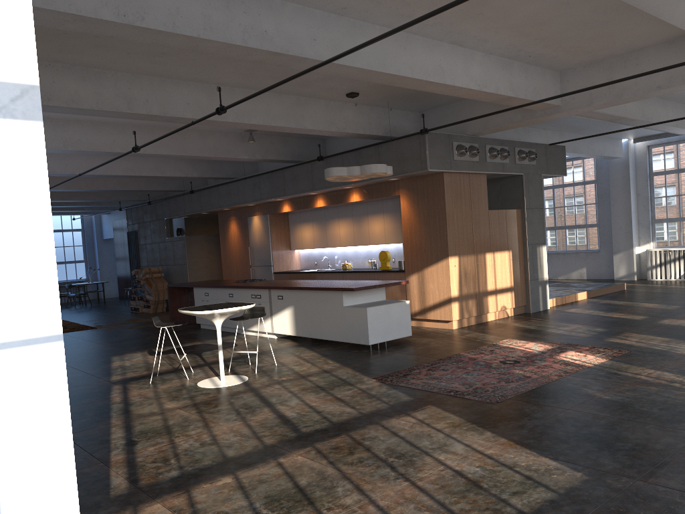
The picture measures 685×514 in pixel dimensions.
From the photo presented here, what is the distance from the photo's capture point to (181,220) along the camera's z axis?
17.0m

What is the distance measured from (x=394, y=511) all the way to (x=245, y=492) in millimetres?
1075

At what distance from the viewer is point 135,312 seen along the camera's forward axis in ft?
57.5

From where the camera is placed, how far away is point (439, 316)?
10.4 m

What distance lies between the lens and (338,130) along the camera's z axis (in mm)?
9813

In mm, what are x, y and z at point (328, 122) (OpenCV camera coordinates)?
(-649, -2411, 9667)

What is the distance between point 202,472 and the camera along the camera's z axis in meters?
4.38

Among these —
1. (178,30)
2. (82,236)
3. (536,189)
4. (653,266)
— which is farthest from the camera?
(82,236)

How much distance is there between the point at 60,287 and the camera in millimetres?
22214

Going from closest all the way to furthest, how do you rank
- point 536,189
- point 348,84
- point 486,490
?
point 486,490, point 348,84, point 536,189

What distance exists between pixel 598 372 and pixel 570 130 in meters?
9.40

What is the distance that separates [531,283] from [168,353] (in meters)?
6.85

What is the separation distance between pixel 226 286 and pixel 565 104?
6.87 m

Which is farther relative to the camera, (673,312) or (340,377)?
(673,312)

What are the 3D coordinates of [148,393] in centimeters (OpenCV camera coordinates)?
(-260, 147, 703)

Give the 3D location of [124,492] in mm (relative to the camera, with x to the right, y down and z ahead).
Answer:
(-1683, 1545, 4106)

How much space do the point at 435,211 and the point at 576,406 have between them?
5.46 metres

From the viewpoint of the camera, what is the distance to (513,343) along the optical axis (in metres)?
8.47

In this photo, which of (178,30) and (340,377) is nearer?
(178,30)

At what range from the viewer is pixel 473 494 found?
369 cm

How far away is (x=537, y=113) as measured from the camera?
365 inches

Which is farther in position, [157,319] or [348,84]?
[348,84]

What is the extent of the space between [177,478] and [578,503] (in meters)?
2.76
